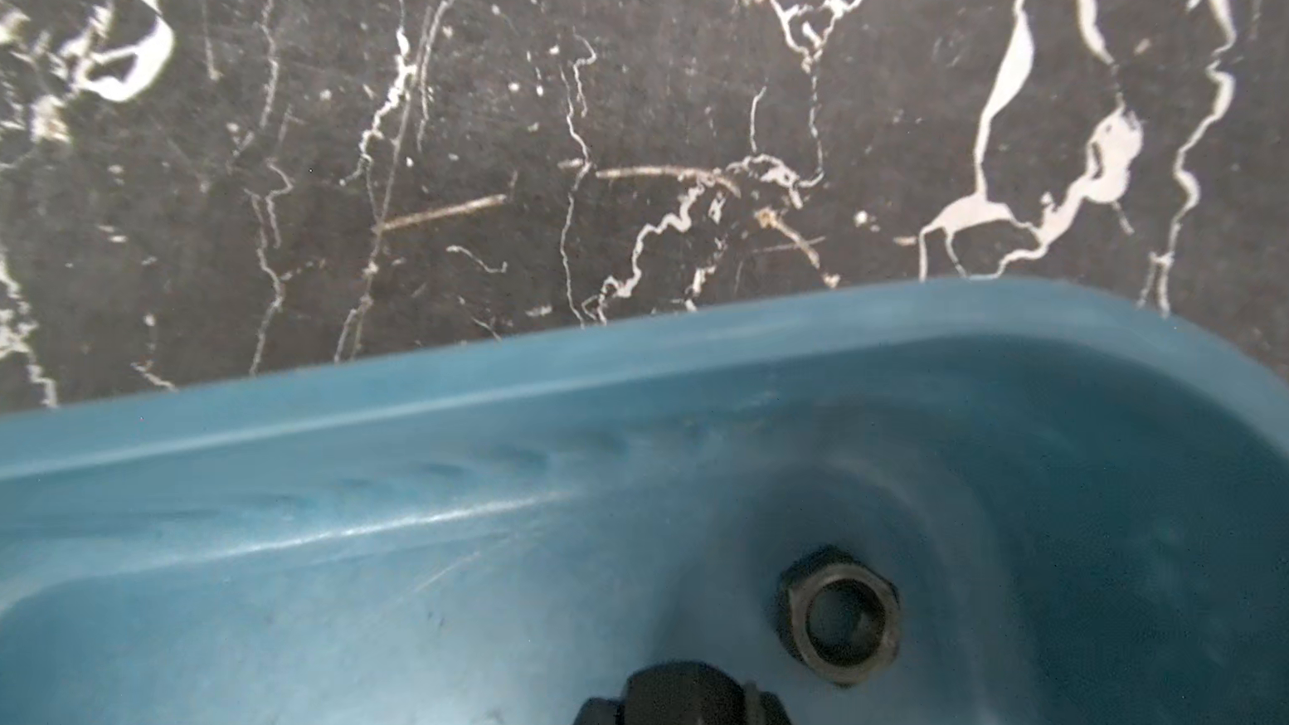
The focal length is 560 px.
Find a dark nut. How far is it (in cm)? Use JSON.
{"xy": [835, 597], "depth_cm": 11.0}
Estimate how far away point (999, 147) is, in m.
0.125
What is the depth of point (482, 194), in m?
0.121
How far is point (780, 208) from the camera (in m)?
0.123
